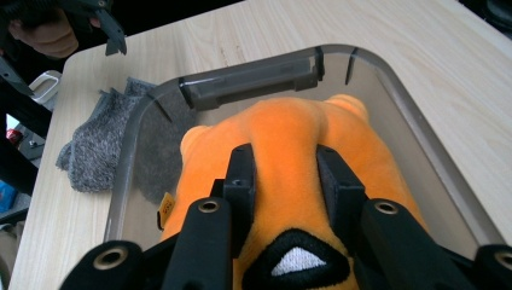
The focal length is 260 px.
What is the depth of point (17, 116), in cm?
120.7
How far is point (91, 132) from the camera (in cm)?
28.0
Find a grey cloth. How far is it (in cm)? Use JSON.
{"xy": [87, 158], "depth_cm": 27.8}
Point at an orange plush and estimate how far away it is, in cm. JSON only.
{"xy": [285, 125], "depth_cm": 10.2}
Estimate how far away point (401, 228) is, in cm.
6.0
